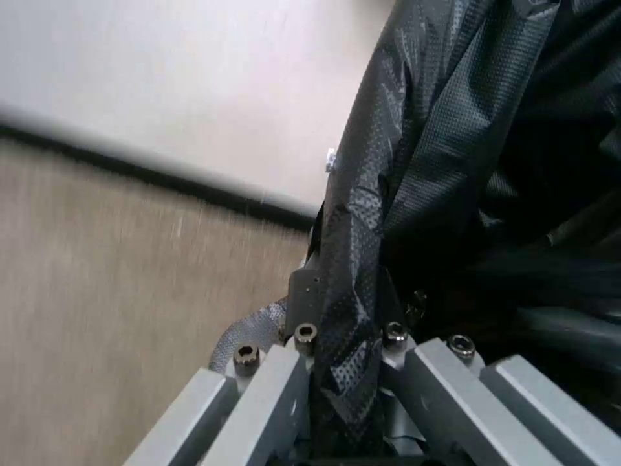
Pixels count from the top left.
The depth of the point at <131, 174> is 57cm.
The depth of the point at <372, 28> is 43cm.
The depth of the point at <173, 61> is 46cm.
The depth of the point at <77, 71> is 47cm.
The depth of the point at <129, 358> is 43cm.
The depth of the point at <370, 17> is 42cm.
